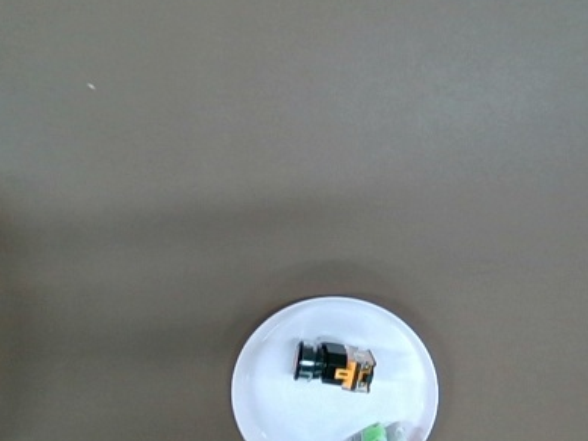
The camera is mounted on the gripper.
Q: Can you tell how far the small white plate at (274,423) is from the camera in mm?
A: 532
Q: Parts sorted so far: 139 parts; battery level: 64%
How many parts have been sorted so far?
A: So far, 139 parts have been sorted.
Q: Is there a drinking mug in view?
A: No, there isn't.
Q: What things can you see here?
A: I can see a round white plate on a brownish-grey surface, a small black and orange part, and something green and whitish at the bottom edge.
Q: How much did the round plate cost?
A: I can't tell the plate's price from a photo.
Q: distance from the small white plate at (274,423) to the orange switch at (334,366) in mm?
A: 97
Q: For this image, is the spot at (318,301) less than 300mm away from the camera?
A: No
